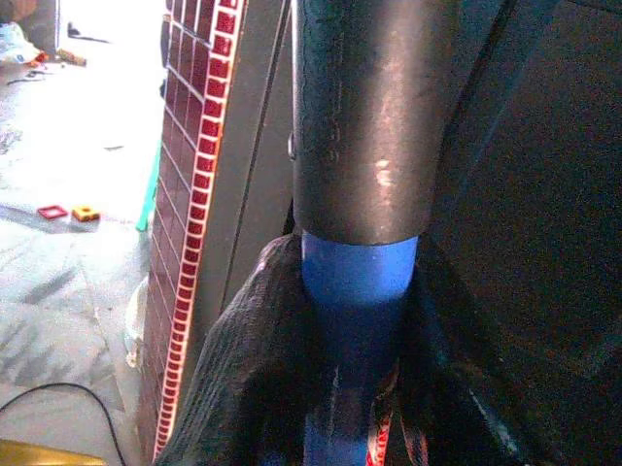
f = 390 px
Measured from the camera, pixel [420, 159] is 6.1 cm away.
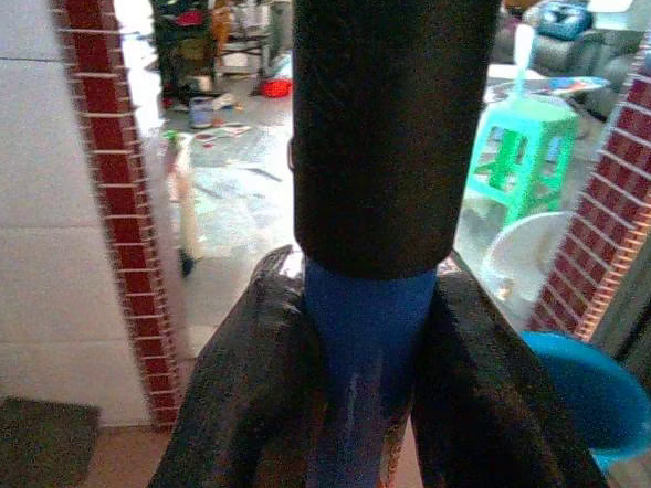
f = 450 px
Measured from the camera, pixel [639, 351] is 92.6 cm away.
